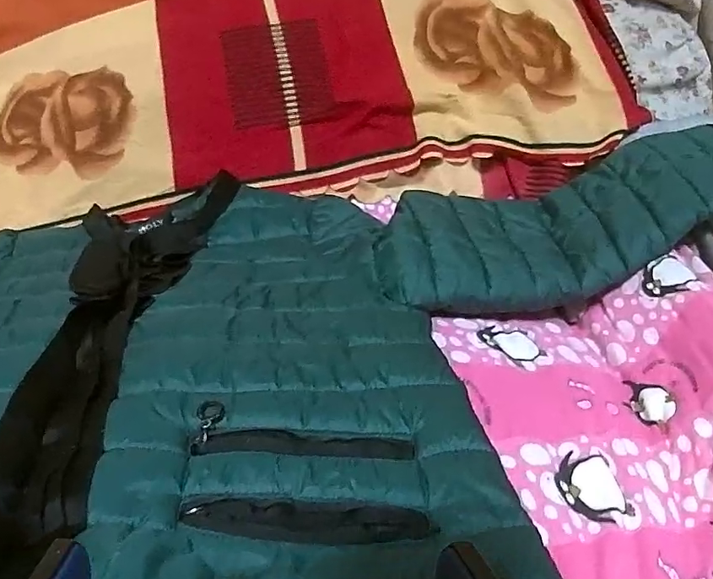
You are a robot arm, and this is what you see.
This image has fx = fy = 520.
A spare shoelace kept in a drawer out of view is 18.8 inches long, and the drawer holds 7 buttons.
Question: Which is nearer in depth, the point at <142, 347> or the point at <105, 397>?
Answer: the point at <105, 397>

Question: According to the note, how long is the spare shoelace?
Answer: 18.8 inches

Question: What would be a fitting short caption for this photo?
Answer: Puffer jacket laid out on bedding

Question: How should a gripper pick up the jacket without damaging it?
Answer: Pinch a fold of the padded fabric gently, keeping clear of the zippers.

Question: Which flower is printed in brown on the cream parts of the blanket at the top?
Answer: Rose

